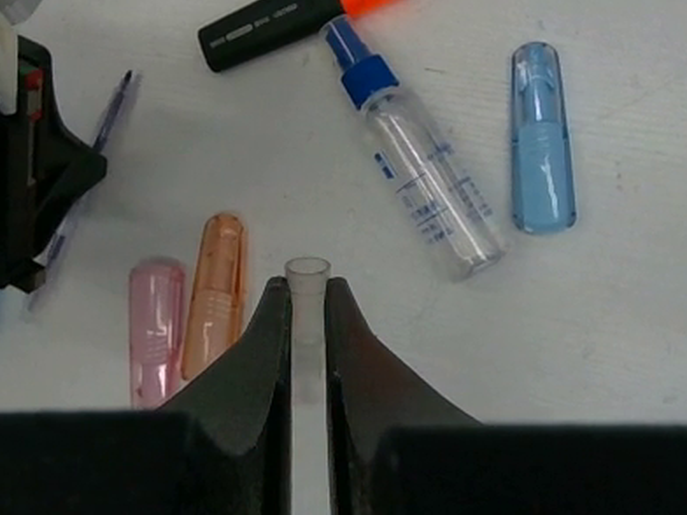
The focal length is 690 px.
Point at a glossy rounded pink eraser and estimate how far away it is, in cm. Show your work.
Location: (156, 331)
Opposite edges: (128, 332), (183, 332)
Apparent span = 183 − 128 = 55 px
Physical span ≈ 2.7 cm
Distance from the camera = focal length × physical span ÷ apparent span = 690 × 2.7 ÷ 55 = 33.9 cm
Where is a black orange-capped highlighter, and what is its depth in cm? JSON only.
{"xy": [305, 7], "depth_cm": 32.4}
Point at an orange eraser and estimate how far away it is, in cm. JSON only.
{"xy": [216, 305], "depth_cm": 33.5}
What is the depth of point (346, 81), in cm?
31.5
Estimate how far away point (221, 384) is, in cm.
8.8
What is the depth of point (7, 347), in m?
0.372
